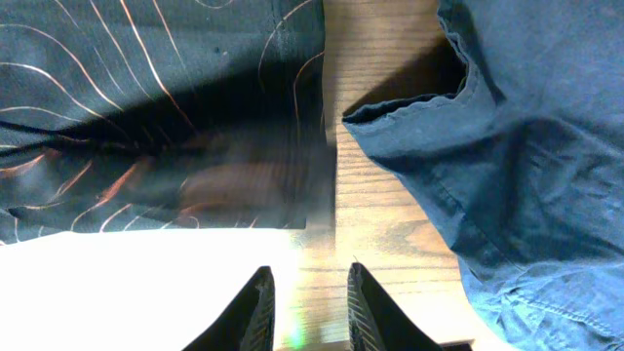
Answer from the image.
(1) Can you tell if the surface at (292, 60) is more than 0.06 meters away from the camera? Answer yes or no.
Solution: Yes.
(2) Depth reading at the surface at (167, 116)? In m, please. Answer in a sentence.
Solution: Seen from the camera, the surface at (167, 116) lies at a depth of 0.166 meters.
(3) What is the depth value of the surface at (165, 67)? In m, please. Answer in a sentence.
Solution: From the lens, the surface at (165, 67) is about 0.151 meters away.
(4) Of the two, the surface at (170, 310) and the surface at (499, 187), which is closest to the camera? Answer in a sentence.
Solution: Between the surface at (170, 310) and the surface at (499, 187), the one closer to the camera is the surface at (499, 187).
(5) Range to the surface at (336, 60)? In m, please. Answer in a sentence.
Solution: The surface at (336, 60) appears at a camera distance of 0.166 meters.
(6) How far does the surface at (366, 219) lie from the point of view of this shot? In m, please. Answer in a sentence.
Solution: The distance from the camera to the surface at (366, 219) is 0.234 meters.
